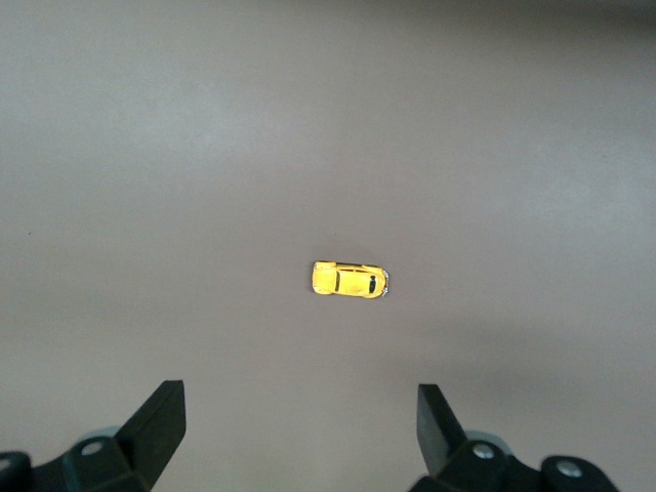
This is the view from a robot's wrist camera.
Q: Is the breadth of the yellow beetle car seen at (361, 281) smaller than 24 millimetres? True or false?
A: False.
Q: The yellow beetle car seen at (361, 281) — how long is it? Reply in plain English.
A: The real-world length of the yellow beetle car seen at (361, 281) comes to approximately 0.108 metres.
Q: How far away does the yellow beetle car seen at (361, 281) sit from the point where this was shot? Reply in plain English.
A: The camera sees the yellow beetle car seen at (361, 281) at a depth of 0.561 metres.
